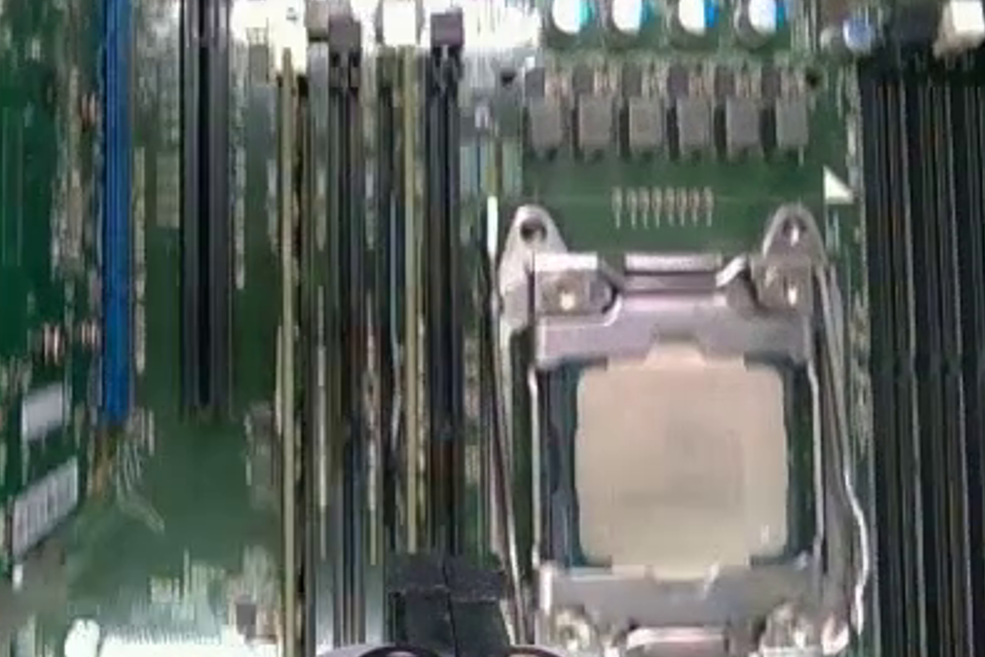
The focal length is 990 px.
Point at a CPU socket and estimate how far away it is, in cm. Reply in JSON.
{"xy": [675, 386], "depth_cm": 20.0}
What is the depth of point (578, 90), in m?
0.208
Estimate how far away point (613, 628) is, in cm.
19.9
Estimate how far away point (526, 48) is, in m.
0.210
